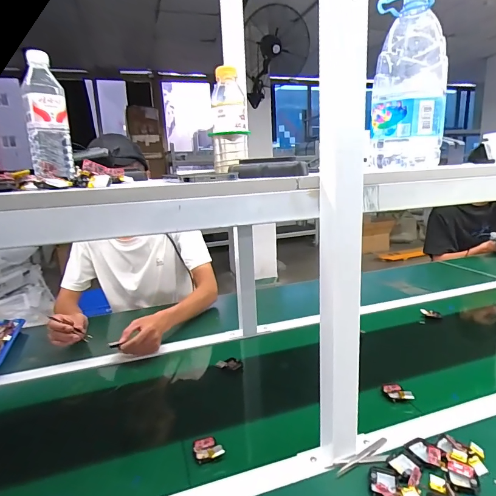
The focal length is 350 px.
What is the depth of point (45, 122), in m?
0.56
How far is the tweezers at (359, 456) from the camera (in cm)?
51.7
